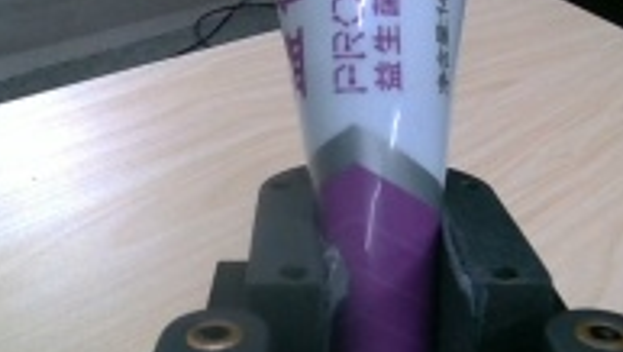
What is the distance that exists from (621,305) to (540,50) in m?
0.224

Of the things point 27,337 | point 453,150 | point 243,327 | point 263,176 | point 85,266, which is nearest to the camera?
point 243,327

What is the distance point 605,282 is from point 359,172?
24.5 centimetres

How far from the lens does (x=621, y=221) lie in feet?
1.101

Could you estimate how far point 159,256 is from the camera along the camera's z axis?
27.4cm

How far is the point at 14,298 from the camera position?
24.7 centimetres

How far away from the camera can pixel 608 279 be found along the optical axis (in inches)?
11.93

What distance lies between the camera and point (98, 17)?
1.803 m

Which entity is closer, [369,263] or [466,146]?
[369,263]

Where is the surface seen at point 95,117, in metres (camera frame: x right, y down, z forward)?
(-0.104, -0.028, 0.336)

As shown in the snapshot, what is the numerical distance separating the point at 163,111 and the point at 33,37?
1.493 meters

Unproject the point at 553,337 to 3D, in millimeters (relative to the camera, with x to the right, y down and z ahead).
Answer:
(25, 17, 72)

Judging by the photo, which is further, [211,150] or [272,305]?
[211,150]

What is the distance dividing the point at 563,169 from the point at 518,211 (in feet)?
0.165

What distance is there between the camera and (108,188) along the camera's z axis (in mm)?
299

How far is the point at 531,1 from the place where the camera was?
20.75 inches

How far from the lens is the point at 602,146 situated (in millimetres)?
386

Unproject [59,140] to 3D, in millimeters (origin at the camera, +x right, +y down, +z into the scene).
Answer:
(-115, -16, 319)

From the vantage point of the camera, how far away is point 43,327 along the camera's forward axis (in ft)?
0.787

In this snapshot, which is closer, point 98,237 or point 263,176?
point 98,237

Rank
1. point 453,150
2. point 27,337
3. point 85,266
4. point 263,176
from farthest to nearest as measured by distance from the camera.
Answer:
point 453,150 → point 263,176 → point 85,266 → point 27,337

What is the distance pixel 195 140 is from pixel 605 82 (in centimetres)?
26.9
